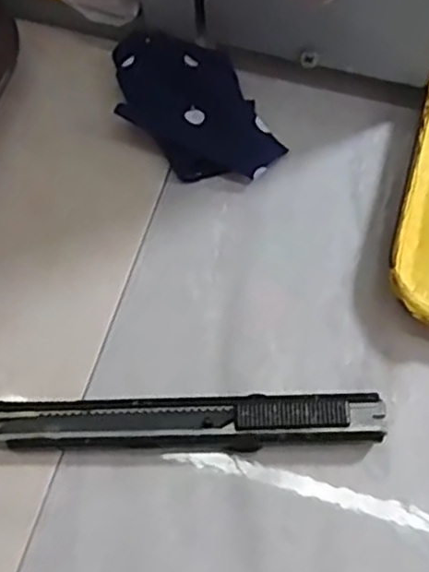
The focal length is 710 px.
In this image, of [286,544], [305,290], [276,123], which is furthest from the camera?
[276,123]

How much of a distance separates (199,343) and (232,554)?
0.068 metres

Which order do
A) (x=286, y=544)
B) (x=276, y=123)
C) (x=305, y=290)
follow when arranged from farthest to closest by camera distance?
(x=276, y=123)
(x=305, y=290)
(x=286, y=544)

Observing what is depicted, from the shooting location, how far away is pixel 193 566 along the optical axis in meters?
0.214

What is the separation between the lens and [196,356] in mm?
240

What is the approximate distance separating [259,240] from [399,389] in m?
0.071

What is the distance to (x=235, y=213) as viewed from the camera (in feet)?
0.859

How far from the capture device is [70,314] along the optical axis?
0.247 m

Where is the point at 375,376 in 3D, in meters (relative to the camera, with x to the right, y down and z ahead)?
(0.054, 0.030, 0.235)

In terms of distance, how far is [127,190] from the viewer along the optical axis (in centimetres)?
26.8

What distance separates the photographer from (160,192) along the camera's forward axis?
0.877 feet

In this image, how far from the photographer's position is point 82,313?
247mm

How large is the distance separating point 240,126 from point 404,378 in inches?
4.39

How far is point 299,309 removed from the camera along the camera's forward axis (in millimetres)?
245

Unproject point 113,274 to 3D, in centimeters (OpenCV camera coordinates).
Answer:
(-3.6, -0.4, 25.4)

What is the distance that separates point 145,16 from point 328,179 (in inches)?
3.74

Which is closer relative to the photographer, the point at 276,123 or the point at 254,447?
the point at 254,447

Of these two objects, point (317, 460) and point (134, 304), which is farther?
point (134, 304)

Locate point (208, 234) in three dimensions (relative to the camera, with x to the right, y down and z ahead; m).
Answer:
(-0.002, -0.019, 0.259)

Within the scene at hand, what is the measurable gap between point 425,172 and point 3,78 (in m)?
0.161

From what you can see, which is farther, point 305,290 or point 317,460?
point 305,290

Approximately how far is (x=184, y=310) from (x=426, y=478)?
9.7cm

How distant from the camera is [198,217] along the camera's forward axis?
0.263 m
